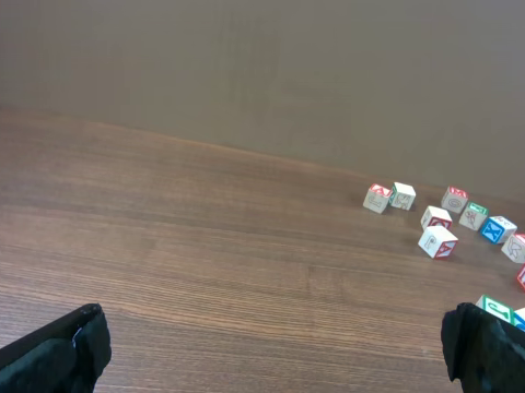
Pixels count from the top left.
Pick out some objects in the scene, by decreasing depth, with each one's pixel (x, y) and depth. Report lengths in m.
white letter cube: [454, 199]; 0.579 m
white letter cube: [403, 197]; 0.541 m
white letter cube: [474, 215]; 0.540 m
white letter cube: [497, 229]; 0.519 m
white letter cube: [377, 197]; 0.518 m
white letter cube: [433, 215]; 0.495 m
white letter cube: [438, 241]; 0.444 m

